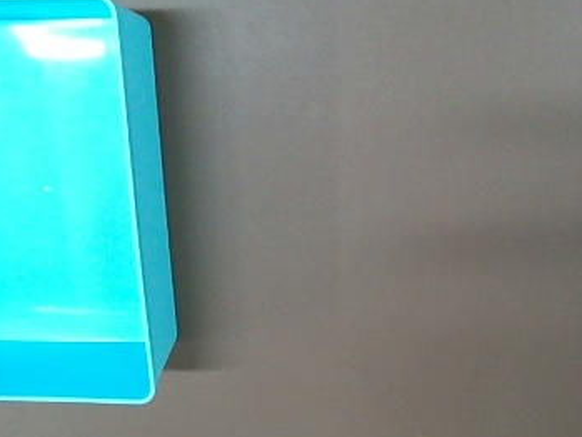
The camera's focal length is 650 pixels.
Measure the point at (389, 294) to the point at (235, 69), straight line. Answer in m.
0.244m
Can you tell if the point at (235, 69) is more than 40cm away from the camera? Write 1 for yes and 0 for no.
1
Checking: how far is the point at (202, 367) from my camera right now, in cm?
63.9cm
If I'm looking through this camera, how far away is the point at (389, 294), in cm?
59.9cm
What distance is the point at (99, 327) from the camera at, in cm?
64.4cm
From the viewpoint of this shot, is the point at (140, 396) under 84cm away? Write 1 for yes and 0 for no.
1
